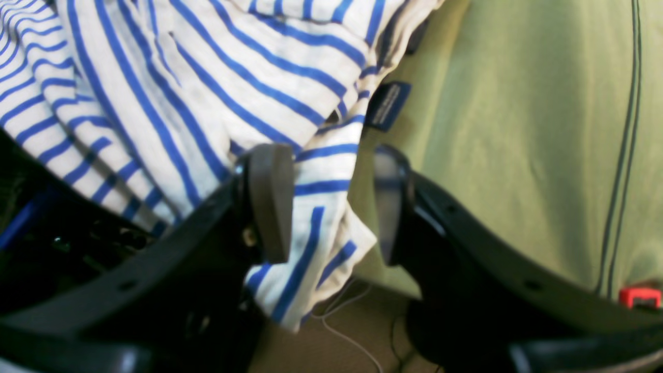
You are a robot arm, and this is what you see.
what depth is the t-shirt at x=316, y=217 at 14.1 cm
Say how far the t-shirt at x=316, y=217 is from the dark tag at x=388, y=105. 8.2 cm
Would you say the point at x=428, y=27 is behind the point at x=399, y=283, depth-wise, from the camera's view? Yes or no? Yes
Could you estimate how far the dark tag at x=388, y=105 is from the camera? 17.1 cm
